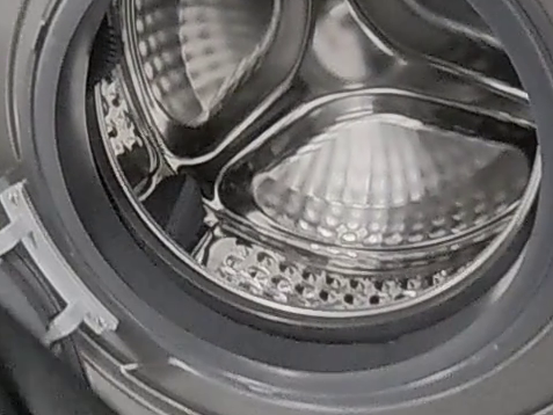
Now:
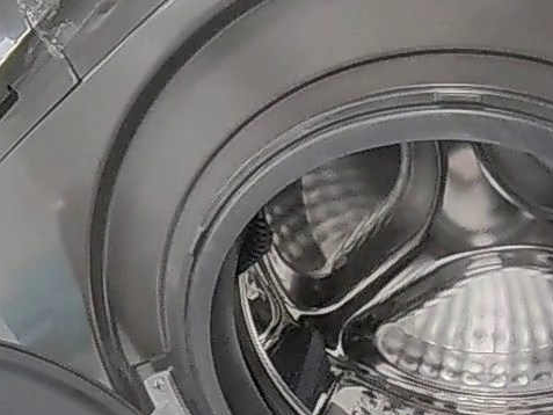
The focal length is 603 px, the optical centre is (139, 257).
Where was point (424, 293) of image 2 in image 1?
[296, 140]
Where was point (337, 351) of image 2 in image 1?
[214, 202]
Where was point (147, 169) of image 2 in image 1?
out of view
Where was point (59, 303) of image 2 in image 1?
out of view
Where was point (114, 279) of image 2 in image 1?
out of view
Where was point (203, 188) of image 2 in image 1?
out of view
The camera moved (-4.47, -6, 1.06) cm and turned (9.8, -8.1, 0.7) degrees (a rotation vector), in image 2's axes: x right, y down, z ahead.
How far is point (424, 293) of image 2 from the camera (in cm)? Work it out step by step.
In image 1: (296, 140)
Lens distortion: too large to triangulate
Estimated depth: about 59.9 cm
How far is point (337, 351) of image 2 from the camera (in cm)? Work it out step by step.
In image 1: (214, 202)
Lens distortion: too large to triangulate
Estimated depth: about 69.1 cm
